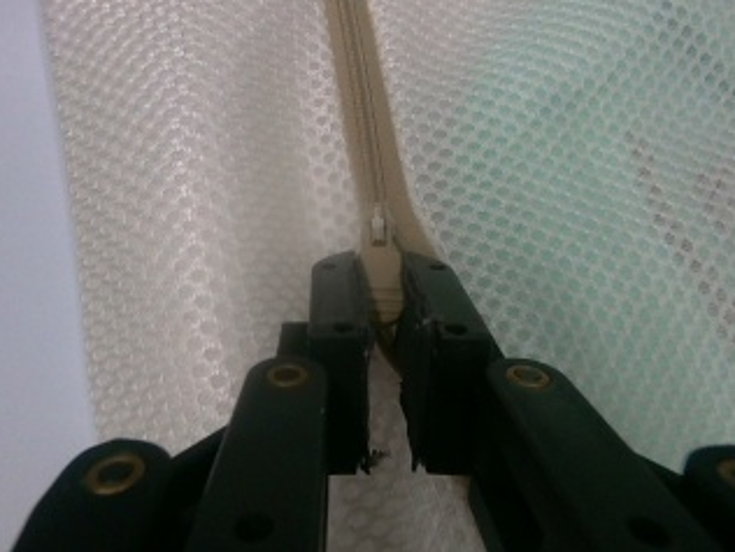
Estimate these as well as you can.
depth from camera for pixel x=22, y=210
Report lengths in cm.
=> About 11.9 centimetres
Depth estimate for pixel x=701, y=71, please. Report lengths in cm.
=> About 14.6 centimetres
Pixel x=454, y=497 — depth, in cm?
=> About 9.3 centimetres
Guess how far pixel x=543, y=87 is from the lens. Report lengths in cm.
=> About 14.0 centimetres
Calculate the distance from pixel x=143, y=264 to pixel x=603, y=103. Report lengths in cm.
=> About 12.8 centimetres
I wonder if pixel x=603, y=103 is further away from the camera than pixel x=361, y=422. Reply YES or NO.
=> YES
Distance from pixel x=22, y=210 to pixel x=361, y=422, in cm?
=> About 10.3 centimetres
